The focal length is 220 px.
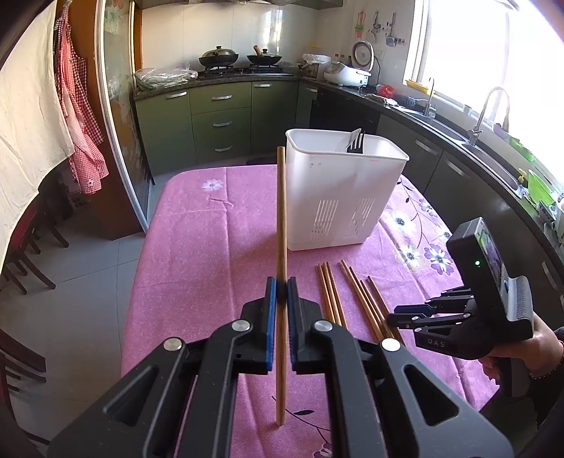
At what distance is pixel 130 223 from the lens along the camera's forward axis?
112.9 cm

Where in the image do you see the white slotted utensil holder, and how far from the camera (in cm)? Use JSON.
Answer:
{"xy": [338, 197], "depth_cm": 24.5}

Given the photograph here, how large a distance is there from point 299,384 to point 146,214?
56.46 inches

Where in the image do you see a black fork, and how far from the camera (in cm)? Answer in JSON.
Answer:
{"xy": [355, 143], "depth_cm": 25.4}

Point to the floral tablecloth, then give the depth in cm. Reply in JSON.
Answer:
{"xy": [197, 247], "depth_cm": 30.6}

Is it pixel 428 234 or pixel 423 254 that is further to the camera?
pixel 428 234

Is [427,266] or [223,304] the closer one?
[223,304]

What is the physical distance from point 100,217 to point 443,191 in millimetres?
1844

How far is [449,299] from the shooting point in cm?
18.4

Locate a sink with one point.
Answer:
(492,163)

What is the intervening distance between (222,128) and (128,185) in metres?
0.897

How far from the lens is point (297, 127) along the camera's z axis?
1741 millimetres

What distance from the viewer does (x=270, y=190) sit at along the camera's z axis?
1.344ft

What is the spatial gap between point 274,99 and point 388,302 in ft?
5.651

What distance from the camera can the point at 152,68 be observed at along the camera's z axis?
3.394 ft

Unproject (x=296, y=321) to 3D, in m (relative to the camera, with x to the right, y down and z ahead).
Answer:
(0.007, 0.038, 0.084)

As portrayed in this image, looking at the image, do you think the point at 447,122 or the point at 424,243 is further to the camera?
the point at 447,122

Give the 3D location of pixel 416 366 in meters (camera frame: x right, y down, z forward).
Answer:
(0.046, 0.045, 0.051)

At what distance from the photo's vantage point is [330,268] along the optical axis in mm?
290

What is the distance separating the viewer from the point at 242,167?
468mm

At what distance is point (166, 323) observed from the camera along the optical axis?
22.0 cm
